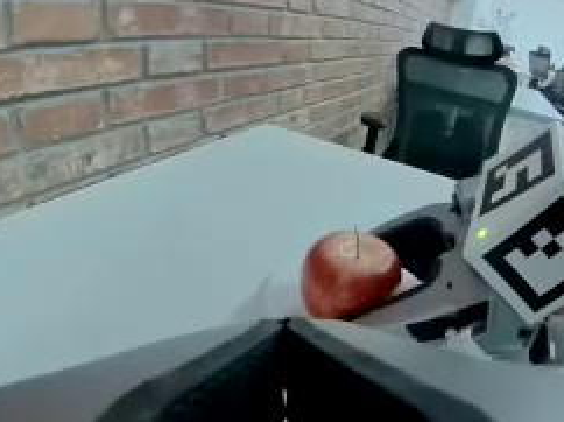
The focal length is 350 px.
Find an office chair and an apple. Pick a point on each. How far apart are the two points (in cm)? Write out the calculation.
Office chair: at (455, 103), depth ≈ 138.7 cm
Apple: at (350, 271), depth ≈ 23.6 cm
Offset across the image ≈ 74.4 cm
Depth offset = 138.7 - 23.6 = 115.1 cm
Total distance = √(offset across the image² + depth offset²) = √(74.4² + 115.1²) = 137.1 cm
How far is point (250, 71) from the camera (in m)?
0.683
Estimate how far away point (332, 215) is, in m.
0.454
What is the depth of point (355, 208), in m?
0.474
